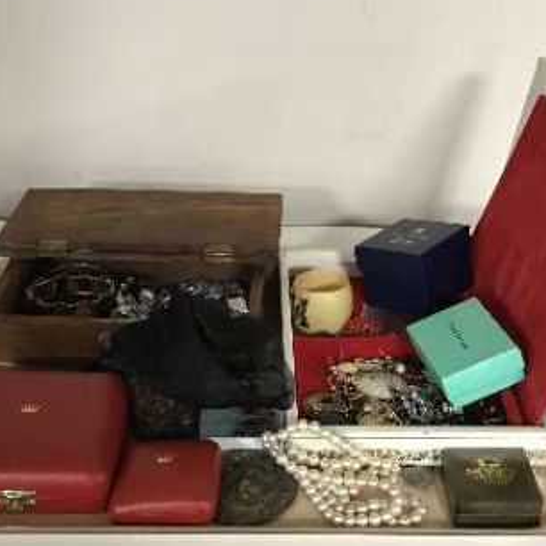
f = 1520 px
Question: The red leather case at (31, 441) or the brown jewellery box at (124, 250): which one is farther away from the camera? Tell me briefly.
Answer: The brown jewellery box is the farther one.

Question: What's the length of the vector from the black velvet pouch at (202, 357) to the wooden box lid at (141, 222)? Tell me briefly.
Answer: Approximately 7.1 in.

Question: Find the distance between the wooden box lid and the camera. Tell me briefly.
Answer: The depth is 44.9 in.

